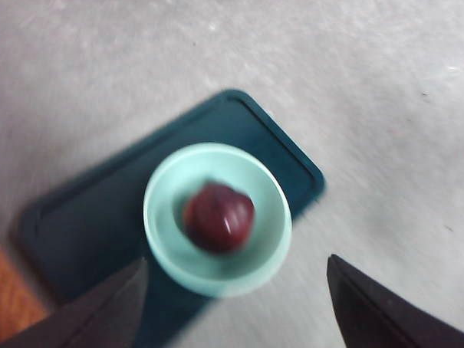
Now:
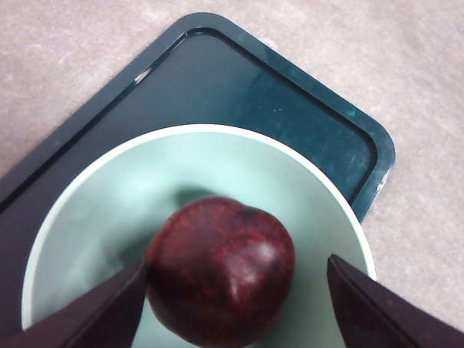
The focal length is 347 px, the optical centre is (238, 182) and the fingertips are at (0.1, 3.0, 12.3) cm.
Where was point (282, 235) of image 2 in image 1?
[250, 206]
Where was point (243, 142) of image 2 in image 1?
[243, 160]
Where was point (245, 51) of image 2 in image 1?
[255, 115]
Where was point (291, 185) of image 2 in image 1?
[261, 185]
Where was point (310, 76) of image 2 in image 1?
[288, 136]
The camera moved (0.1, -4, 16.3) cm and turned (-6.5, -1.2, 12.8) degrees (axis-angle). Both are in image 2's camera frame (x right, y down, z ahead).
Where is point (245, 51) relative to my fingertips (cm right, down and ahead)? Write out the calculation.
Match in image 1: (255, 115)
Lens distortion: small
With the camera's turn undone = (255, 115) rotated by (6.5, 1.2, -12.8) degrees = (243, 70)
Parallax in y = 70 - 51 = 19 px
Pixels from centre = 70 - 182 = -112 px
Depth = (focal length · move down - pixels from centre · move ahead) / parallax = (347 · (-4) - (-112) · 16.3) / 19 = (-1388 - (-1825.6)) / 19 = 437.6 / 19 = 23.0 cm
Right of the camera = (x - centre x) · depth / focal length = (245 - 238) · 23.0 / 347 = 0.5 cm
Down from the camera = (y - centre y) · depth / focal length = (51 - 182) · 23.0 / 347 = -8.7 cm
Offset = (right, down, depth) - fingertips = (0.5, -8.7, 23.0) - (0.1, 3.0, 12.3) = (0.4, -11.7, 10.7) cm
Between the fingers? no
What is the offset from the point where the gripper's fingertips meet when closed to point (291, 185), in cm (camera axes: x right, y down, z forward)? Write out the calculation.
Match in image 1: (261, 185)
Lens distortion: small
With the camera's turn undone = (261, 185) rotated by (6.5, 1.2, -12.8) degrees = (264, 140)
Parallax in y = 140 - 185 = -45 px
Pixels from centre = 140 - 182 = -42 px
Depth = (focal length · move down - pixels from centre · move ahead) / parallax = (347 · (-4) - (-42) · 16.3) / (-45) = (-1388 - (-684.6)) / (-45) = -703.4 / (-45) = 15.6 cm
Right of the camera = (x - centre x) · depth / focal length = (291 - 238) · 15.6 / 347 = 2.4 cm
Down from the camera = (y - centre y) · depth / focal length = (185 - 182) · 15.6 / 347 = 0.1 cm
Offset = (right, down, depth) - fingertips = (2.4, 0.1, 15.6) - (0.1, 3.0, 12.3) = (2.3, -2.9, 3.3) cm
Between the fingers? no
